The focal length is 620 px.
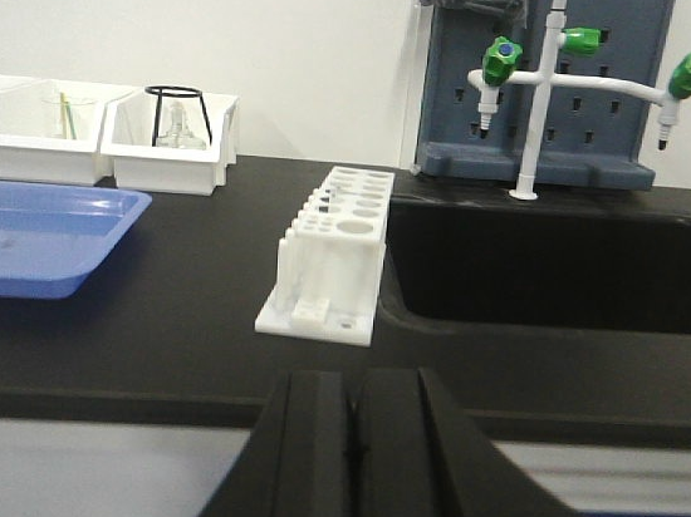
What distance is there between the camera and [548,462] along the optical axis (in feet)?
1.585

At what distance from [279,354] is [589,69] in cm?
82.9

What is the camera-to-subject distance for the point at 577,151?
110.6 cm

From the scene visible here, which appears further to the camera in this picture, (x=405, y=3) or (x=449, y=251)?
(x=405, y=3)

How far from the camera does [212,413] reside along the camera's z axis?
44.0 cm

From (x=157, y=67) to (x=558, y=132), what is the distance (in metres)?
0.705

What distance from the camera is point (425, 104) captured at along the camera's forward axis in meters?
1.079

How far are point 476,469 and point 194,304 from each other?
1.653ft

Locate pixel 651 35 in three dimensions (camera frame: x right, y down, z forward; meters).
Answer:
(0.511, -0.373, 1.036)

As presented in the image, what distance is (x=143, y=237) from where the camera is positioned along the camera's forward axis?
0.709 meters

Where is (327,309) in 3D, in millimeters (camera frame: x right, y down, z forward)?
(-15, 44, 531)

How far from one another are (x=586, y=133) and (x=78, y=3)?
2.915ft

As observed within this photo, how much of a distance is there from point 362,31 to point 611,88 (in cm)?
41.1

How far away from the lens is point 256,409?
1.441 ft

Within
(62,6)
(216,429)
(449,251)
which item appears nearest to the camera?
(216,429)

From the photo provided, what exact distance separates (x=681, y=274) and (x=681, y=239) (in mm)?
54

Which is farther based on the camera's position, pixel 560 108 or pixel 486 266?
pixel 560 108

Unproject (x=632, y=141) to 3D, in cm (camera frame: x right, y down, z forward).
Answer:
(50.9, -20.8, 110.2)

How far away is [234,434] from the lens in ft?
1.463

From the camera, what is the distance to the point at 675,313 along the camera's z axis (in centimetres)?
94.4

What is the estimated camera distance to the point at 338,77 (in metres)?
1.082

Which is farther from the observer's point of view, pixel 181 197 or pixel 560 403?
pixel 181 197

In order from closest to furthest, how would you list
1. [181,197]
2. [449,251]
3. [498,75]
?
[498,75]
[181,197]
[449,251]
